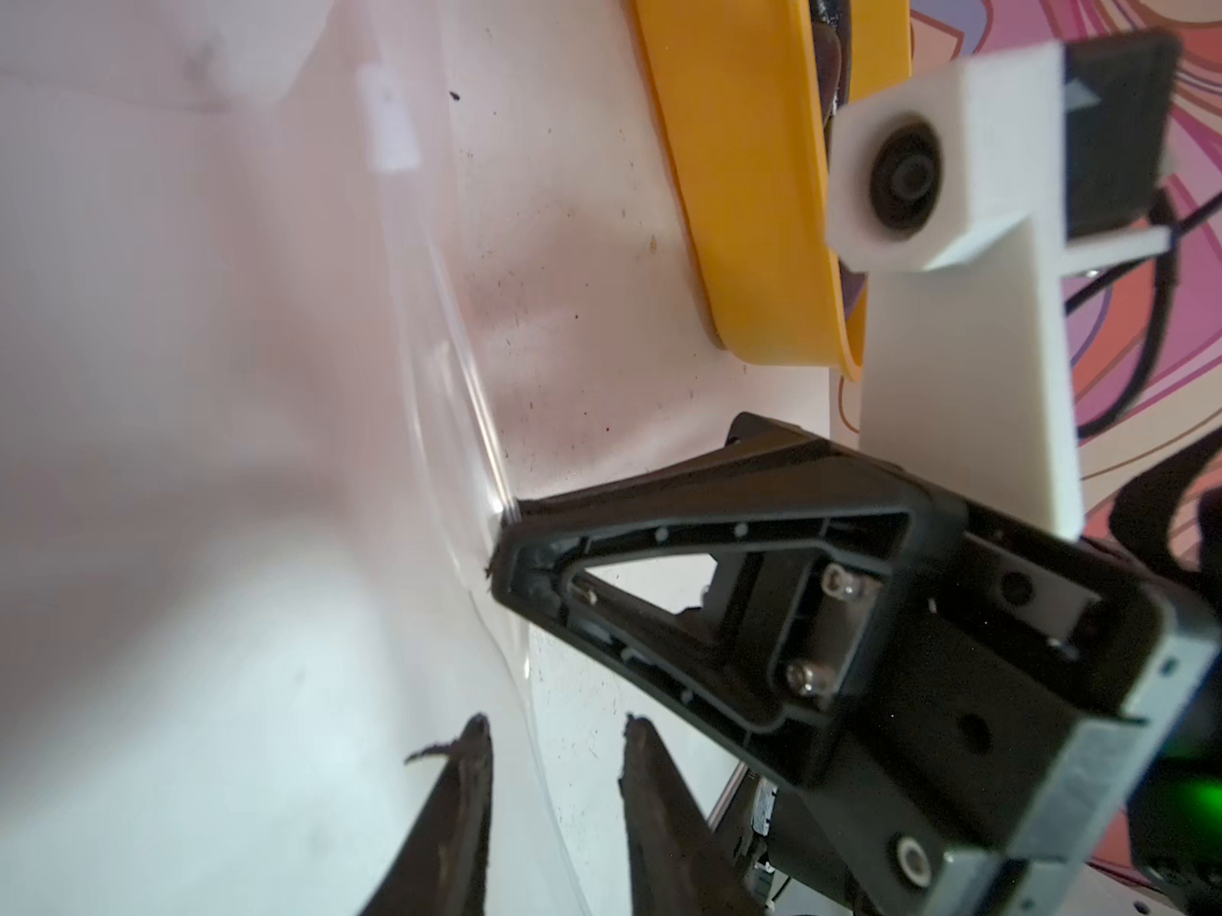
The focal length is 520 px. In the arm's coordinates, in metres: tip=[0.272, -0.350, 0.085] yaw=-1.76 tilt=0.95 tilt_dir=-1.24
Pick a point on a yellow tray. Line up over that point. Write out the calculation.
Yellow tray: at (728, 52)
Spot straight below the gripper: (365, 648)
Gap right in the picture ≈ 0.136 m
Gap up in the picture ≈ 0.193 m
Picture right, in the arm's axes = (cos(yaw), sin(yaw)) = (cos(-1.76), sin(-1.76)) = (-0.188, -0.982)
Picture up, in the arm's axes = (-sin(yaw), cos(yaw)) = (0.982, -0.188)
Move = gap right · picture right + gap up · picture up = 0.136 · (-0.188, -0.982) + 0.193 · (0.982, -0.188) = (0.164, -0.170) m
Target = tip + move = (0.272, -0.350) + (0.164, -0.170) = (0.436, -0.520) m
Distance to move = √(0.164² + (-0.170)²) = 0.236 m
Lined up before moving (within 0.02 m)? 0.236 ≥ 0.02, so no
